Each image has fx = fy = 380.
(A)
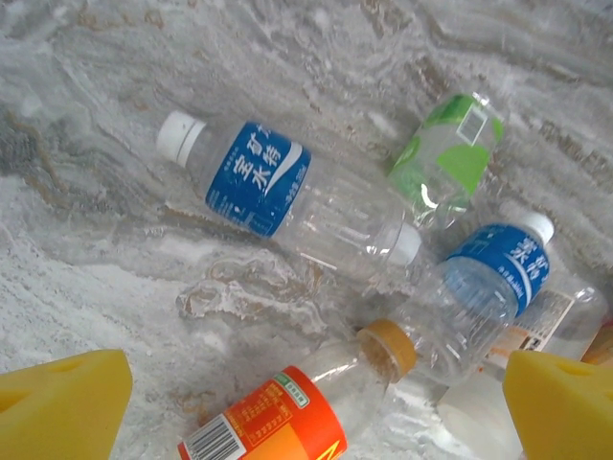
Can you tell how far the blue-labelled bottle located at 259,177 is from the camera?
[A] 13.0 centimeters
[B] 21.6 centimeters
B

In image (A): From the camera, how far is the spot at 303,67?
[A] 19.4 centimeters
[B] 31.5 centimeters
B

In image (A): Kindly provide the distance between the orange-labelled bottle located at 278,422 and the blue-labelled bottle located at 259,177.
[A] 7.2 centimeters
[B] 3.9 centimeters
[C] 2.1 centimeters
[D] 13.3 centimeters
D

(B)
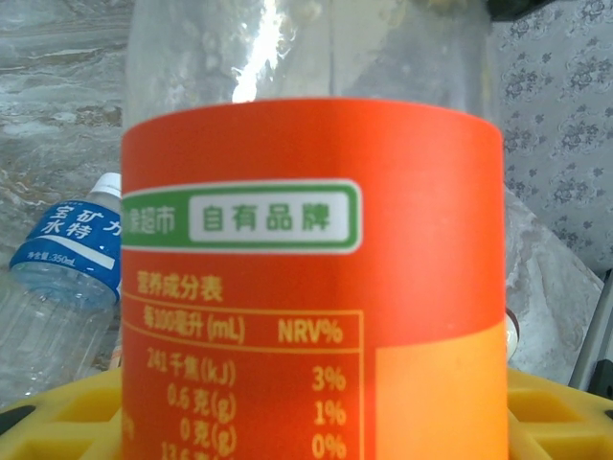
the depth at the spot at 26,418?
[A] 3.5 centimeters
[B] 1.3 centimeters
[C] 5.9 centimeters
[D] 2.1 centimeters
C

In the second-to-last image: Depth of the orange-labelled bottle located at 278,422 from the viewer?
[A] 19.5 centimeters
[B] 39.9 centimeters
A

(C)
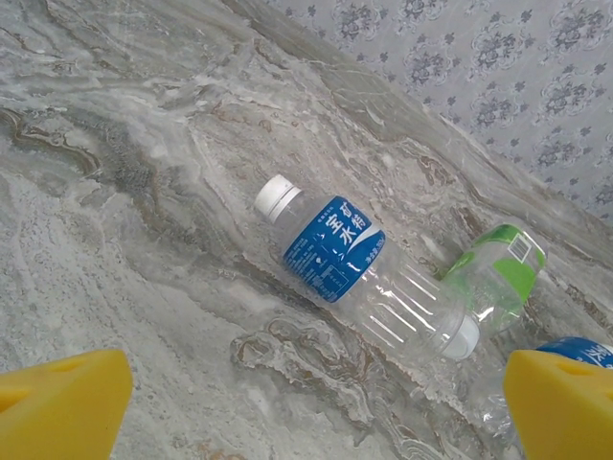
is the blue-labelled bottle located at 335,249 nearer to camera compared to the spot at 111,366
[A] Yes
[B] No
B

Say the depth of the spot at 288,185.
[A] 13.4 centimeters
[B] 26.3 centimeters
B

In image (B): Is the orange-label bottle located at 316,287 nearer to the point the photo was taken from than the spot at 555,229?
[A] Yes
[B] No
A

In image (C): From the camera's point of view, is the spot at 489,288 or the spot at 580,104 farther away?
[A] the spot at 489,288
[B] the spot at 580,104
B

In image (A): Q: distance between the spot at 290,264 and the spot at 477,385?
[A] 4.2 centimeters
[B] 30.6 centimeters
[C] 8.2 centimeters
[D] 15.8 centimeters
D

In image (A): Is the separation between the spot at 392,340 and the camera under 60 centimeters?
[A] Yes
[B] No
A

